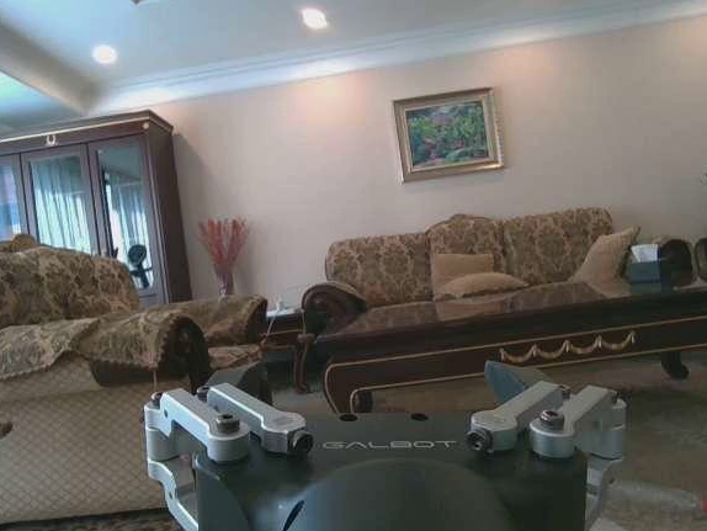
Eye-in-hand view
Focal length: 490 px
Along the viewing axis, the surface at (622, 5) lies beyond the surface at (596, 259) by 2.2 ft.
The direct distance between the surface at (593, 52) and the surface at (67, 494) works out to 14.5 ft.
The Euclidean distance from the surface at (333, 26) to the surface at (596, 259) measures 8.4 ft.
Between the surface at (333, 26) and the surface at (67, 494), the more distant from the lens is the surface at (333, 26).
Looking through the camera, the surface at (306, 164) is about 13.1 ft away.
